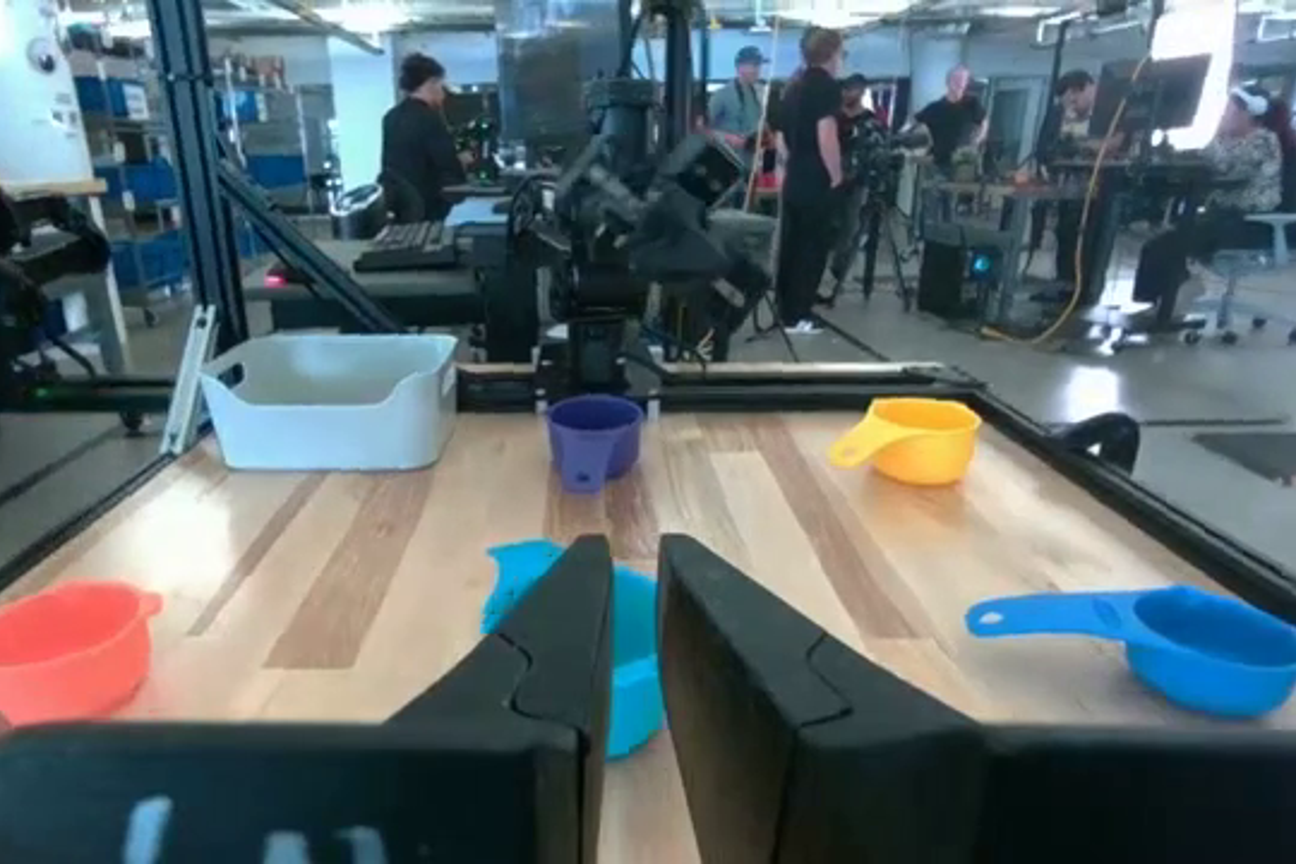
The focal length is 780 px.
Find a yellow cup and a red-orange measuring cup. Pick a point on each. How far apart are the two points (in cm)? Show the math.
Yellow cup: pixel (918, 433), depth ≈ 57.7 cm
Red-orange measuring cup: pixel (6, 644), depth ≈ 35.9 cm
Difference in the image plane ≈ 53.4 cm
Depth difference = 57.7 − 35.9 = 21.8 cm
Total distance = √(difference in the image plane² + depth difference²) = √(53.4² + 21.8²) = 57.7 cm
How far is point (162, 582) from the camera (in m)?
0.471
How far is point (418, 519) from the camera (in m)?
0.550
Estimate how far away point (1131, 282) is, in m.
4.429
